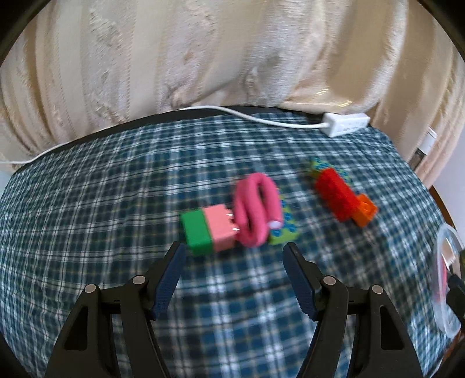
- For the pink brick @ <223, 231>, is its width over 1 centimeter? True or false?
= true
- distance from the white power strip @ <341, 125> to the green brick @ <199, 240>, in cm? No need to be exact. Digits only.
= 35
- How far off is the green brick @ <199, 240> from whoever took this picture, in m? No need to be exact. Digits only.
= 0.14
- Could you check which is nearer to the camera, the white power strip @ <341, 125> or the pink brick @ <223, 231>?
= pink brick
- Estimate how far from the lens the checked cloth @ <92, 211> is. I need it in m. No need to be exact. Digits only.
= 0.18
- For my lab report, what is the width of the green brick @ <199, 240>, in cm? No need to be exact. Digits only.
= 2
